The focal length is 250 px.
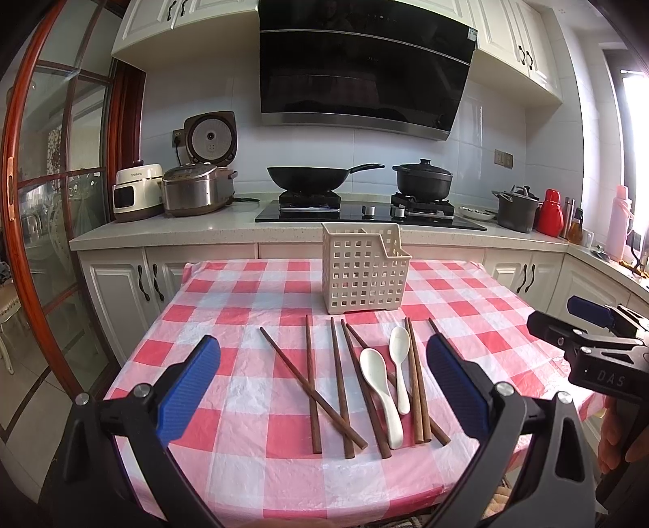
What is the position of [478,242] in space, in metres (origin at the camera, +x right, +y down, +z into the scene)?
(0.504, -0.081, 0.699)

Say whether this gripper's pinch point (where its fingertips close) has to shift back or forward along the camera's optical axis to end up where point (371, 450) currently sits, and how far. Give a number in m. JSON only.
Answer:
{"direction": "forward", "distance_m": 0.070}

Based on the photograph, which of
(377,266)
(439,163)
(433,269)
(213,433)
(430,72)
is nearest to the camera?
(213,433)

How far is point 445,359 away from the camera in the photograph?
93 millimetres

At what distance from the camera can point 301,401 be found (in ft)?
0.863

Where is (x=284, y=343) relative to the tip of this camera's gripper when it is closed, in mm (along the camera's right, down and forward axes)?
(-58, 80, 231)

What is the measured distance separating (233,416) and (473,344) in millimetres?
375

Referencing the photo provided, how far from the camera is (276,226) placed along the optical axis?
0.646 metres

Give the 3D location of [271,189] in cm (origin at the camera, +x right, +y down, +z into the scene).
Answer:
(-25.2, -38.3, 116.8)

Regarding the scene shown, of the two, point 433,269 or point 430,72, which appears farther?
point 430,72

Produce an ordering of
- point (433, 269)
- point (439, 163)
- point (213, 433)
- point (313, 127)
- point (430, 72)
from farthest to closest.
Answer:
point (439, 163), point (313, 127), point (430, 72), point (433, 269), point (213, 433)

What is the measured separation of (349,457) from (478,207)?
151.1 cm

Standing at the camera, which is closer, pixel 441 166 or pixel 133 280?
pixel 133 280

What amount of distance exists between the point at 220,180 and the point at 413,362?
2.900ft

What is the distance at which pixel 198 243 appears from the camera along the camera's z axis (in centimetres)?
63.3

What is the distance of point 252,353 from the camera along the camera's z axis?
0.339 m

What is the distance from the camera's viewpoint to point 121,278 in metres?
0.666

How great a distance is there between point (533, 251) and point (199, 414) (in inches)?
45.44

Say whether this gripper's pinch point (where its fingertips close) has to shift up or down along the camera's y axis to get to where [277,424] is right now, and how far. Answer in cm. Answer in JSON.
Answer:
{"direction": "down", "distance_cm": 13.6}

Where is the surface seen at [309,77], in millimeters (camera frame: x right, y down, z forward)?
(-57, -776, 808)

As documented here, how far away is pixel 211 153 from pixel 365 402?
115.1 centimetres

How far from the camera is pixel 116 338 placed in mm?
766

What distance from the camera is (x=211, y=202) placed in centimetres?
84.1

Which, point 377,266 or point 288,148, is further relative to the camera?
point 288,148

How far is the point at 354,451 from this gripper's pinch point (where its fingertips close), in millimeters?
169

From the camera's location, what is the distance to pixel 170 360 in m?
0.301

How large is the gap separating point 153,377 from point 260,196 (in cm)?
102.7
